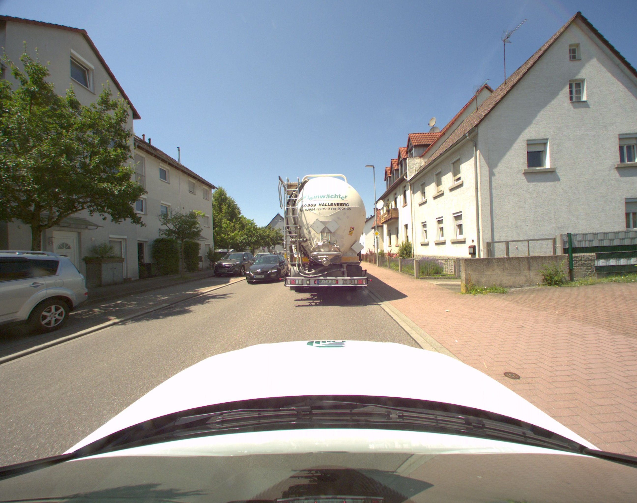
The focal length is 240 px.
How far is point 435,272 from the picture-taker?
1240 cm

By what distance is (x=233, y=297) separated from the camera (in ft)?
28.0

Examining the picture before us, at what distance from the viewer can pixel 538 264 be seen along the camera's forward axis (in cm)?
727

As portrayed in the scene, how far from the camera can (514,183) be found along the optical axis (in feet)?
35.6

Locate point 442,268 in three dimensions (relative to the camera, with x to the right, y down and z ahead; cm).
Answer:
(620, 94, 1232)

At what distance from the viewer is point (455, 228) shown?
1342 cm

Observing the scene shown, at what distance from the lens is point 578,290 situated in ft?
20.6

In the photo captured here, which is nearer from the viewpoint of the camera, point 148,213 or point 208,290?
point 208,290

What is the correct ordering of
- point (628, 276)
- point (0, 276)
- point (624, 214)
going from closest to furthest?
point (0, 276) → point (628, 276) → point (624, 214)

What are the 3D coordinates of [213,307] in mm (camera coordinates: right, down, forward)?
(-3273, 1690, 7143)

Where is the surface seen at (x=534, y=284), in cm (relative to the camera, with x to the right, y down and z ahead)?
(642, 104, 724)

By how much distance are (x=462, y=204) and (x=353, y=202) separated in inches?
337

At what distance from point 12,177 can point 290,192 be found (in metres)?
6.68

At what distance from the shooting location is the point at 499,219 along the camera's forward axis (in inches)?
429

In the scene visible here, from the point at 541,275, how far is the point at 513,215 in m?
4.74

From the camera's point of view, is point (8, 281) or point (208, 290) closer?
point (8, 281)

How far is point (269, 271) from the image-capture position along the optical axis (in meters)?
12.6

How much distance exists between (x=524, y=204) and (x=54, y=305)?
16281 mm

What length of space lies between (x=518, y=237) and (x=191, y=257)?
808 inches

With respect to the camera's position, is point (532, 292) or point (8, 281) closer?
point (8, 281)

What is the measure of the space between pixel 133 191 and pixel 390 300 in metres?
8.59

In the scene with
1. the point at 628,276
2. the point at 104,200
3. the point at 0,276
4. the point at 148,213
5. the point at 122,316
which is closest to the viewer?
the point at 0,276

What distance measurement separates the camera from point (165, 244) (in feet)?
51.3
